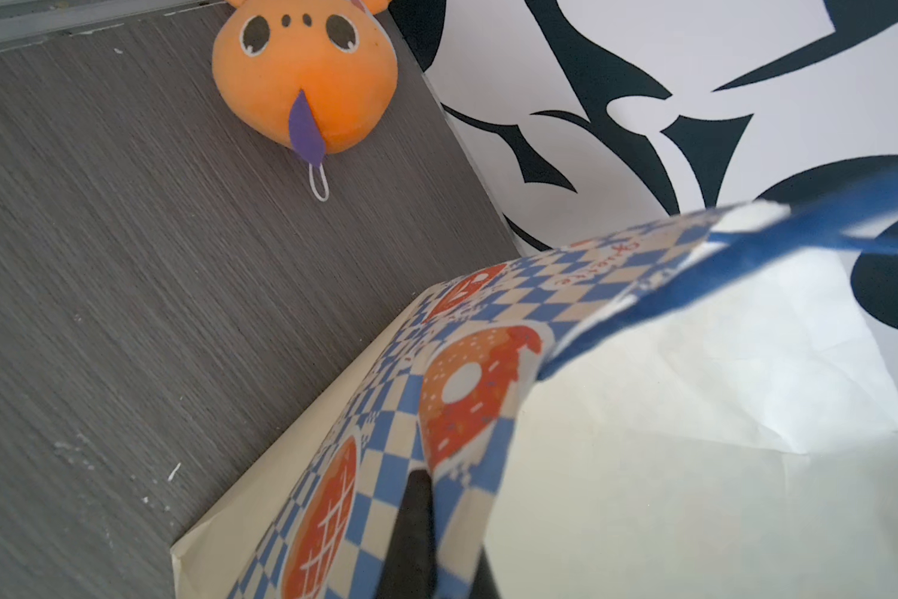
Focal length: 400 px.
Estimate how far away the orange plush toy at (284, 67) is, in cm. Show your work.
Physical size ≈ 12.4 cm
Endpoints: (213, 67), (396, 67)
Size in pixels = 396 - 213 = 183 px
Distance from the camera = focal length × physical size / size in pixels = 400 × 12.4 / 183 = 27.1 cm
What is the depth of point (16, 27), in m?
0.266
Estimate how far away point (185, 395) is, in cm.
25.7
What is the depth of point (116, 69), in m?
0.269
